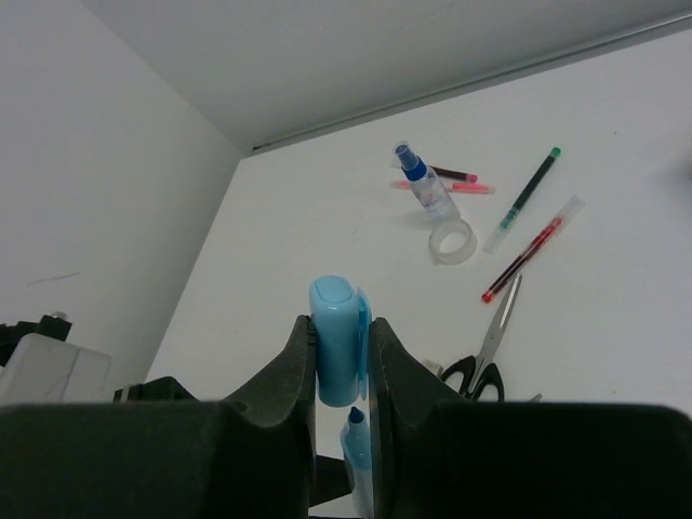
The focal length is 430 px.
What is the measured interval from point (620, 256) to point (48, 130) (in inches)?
31.86

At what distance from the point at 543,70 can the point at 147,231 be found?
0.709m

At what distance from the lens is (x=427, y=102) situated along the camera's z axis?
0.657 meters

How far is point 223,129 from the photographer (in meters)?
0.923

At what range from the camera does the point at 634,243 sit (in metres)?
0.380

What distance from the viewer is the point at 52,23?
0.682 m

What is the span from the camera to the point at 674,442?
32mm

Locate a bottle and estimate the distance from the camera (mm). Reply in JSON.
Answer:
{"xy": [422, 186], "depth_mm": 443}

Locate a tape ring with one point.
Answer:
(451,241)

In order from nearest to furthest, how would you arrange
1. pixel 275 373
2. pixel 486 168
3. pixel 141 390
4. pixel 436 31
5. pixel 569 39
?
pixel 275 373 < pixel 141 390 < pixel 486 168 < pixel 569 39 < pixel 436 31

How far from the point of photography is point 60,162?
683mm

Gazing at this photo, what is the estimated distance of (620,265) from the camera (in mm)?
378

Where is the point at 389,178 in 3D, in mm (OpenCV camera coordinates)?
(54, -117, 597)

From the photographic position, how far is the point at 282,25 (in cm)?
66.4

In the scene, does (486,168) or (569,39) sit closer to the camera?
(486,168)

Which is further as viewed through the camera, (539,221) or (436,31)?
(436,31)

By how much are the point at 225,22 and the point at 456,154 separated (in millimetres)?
445

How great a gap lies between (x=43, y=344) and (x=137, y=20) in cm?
80.9

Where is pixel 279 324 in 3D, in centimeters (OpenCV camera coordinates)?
(-9.7, 8.4, 57.4)

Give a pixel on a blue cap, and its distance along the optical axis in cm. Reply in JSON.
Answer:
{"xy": [335, 308], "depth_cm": 12.8}
